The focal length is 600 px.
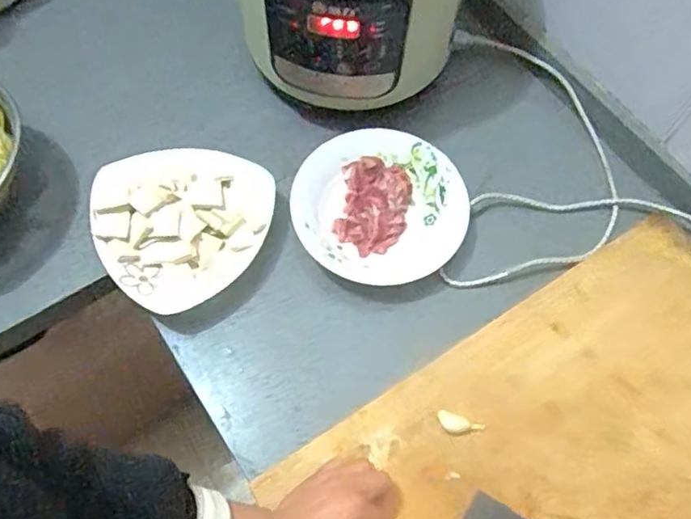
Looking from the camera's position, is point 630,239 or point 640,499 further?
point 630,239

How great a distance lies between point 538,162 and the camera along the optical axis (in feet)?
2.44

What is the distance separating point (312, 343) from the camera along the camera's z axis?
0.65 meters

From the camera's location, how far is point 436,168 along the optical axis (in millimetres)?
698

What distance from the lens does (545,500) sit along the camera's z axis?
0.56 meters

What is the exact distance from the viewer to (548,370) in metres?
0.61

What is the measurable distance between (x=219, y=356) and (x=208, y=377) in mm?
23

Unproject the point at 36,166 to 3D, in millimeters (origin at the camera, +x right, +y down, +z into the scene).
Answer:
(-360, -109, 696)

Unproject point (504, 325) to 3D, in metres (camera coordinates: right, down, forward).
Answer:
(0.168, 0.070, 0.627)

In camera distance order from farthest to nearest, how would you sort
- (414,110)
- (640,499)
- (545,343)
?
(414,110) → (545,343) → (640,499)

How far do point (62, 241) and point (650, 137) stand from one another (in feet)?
2.30

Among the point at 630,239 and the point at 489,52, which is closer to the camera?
the point at 630,239

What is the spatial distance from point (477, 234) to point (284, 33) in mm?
311

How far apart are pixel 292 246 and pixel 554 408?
32.5 cm

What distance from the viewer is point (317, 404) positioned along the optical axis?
61.6 centimetres

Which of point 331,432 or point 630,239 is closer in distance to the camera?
point 331,432

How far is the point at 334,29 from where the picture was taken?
0.60 meters

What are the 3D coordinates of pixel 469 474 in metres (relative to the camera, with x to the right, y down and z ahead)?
(0.118, 0.204, 0.565)

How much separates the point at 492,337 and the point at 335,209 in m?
0.22

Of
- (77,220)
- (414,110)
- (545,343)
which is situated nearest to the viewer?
(545,343)

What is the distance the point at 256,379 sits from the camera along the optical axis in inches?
24.52

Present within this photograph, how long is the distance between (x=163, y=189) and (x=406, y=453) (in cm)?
37.4

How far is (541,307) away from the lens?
63.5 centimetres
